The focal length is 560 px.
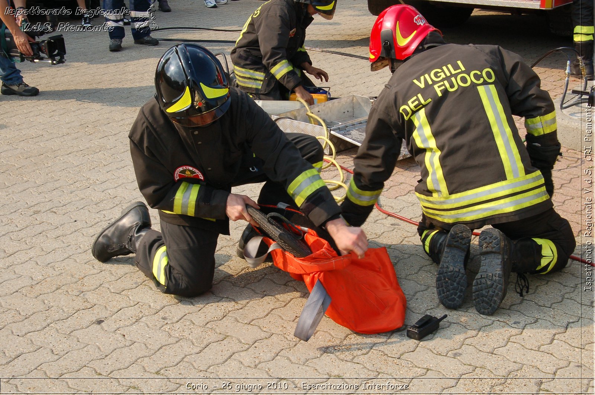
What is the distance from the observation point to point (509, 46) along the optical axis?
7816 millimetres

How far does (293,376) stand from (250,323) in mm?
483

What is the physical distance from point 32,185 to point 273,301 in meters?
2.68

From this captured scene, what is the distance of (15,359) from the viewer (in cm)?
278

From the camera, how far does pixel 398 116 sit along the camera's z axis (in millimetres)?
2984

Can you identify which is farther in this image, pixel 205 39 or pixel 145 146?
pixel 205 39

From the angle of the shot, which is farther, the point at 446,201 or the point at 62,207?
the point at 62,207

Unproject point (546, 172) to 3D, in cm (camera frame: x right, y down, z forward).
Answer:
(138, -14, 313)

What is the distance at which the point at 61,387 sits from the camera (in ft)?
8.48

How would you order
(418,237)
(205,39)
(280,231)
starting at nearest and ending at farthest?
(280,231) → (418,237) → (205,39)

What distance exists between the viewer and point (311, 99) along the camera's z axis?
17.1 ft

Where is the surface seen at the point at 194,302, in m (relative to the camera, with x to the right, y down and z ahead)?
(-0.59, 0.60, 3.21)

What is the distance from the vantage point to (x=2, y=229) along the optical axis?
404 cm

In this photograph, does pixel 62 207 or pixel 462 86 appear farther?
pixel 62 207

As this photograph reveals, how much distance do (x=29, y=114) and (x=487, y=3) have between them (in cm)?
545

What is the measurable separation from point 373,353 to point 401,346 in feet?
0.47

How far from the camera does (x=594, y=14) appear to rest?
5.67 m

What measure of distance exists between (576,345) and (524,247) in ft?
1.80

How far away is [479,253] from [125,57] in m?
7.01

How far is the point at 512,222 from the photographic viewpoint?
2955mm

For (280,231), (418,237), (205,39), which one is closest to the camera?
(280,231)

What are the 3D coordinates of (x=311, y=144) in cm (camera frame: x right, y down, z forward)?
(9, -34, 362)

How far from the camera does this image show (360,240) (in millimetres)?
2646
